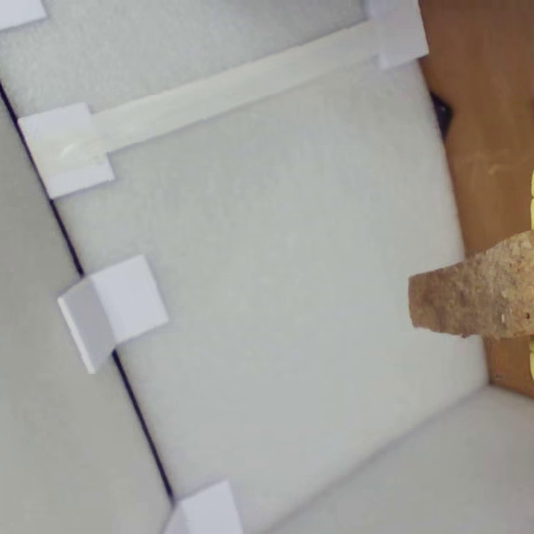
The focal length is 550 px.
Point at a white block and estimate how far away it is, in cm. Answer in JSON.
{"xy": [111, 305], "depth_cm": 55.3}
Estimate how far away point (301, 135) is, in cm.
58.4
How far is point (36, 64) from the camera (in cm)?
49.1
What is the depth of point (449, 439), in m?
0.69
